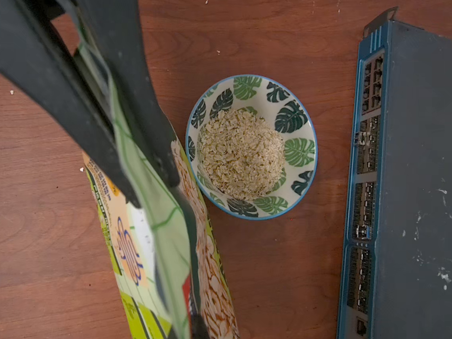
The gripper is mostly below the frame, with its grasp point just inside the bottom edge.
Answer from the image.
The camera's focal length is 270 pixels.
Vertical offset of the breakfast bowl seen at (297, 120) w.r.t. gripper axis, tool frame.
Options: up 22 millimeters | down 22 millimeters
up 22 millimeters
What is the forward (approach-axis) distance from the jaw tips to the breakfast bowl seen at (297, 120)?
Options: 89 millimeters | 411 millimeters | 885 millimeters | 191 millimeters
191 millimeters
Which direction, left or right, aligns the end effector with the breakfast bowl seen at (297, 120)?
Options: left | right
right
